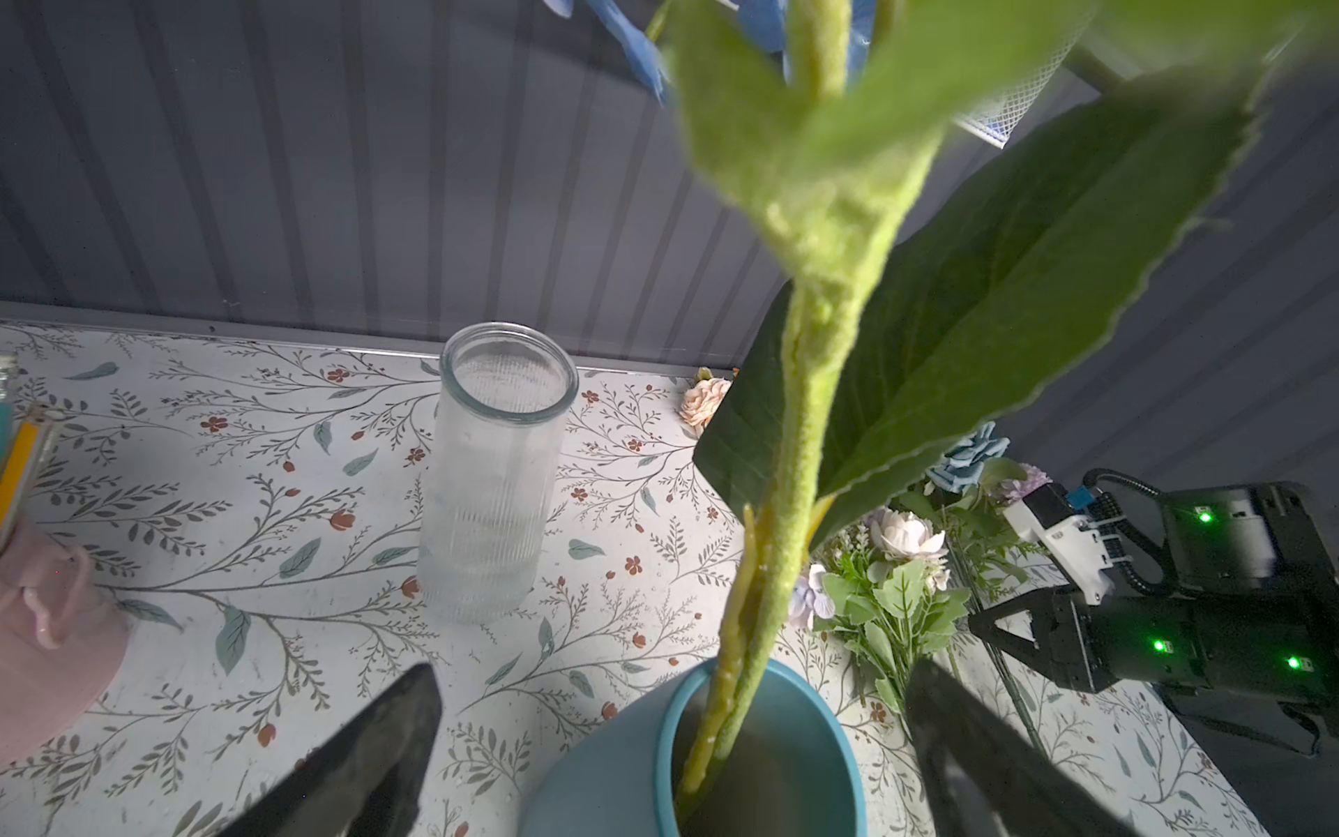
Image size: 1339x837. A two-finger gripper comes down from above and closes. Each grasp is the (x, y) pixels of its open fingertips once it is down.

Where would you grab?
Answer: [[413, 409], [587, 434]]

